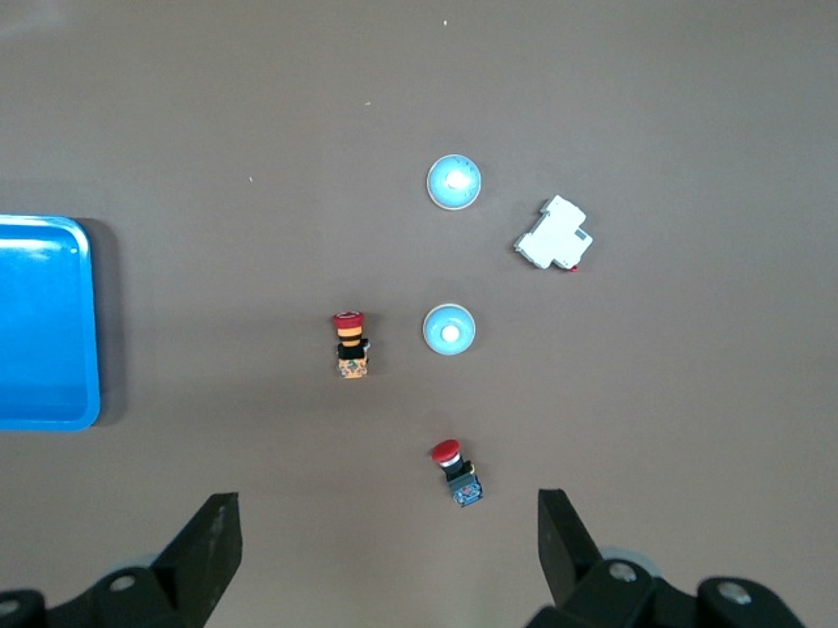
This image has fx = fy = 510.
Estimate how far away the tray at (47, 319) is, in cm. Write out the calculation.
Actual size ≈ 26.4 cm
Edge pixels: (50, 216), (50, 429)
Size in pixels = 429 − 216 = 213 px
Distance from the camera = focal length × actual size ÷ size in pixels = 510 × 26.4 ÷ 213 = 63.2 cm
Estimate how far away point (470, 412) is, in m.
0.649
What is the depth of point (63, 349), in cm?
63.9
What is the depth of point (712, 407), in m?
0.645
